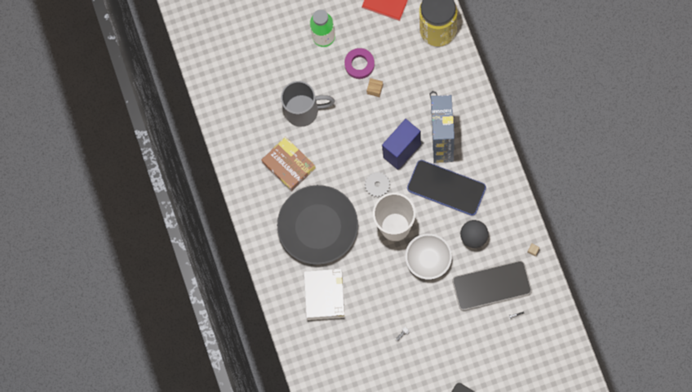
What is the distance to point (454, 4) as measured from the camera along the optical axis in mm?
3639

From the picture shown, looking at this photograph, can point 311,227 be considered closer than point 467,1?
Yes

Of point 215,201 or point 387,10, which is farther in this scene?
point 215,201

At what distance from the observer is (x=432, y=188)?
12.066ft

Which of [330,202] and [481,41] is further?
[481,41]

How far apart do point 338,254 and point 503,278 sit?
329 millimetres

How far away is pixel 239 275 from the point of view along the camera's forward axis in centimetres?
434.5

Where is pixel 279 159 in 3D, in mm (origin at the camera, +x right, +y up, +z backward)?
(-133, 73, -3688)

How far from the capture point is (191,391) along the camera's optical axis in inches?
168.58

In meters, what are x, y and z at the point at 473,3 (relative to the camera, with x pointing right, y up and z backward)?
(0.310, 0.467, -4.485)

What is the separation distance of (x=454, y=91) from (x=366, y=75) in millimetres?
179

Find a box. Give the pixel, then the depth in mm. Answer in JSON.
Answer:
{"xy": [288, 163], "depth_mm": 3685}

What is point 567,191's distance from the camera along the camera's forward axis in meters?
4.358

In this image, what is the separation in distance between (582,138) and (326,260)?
0.997 m

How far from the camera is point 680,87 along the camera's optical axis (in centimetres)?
440.8

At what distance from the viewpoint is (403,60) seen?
375.5 cm

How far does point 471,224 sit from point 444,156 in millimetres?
150

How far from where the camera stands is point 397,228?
3665 millimetres
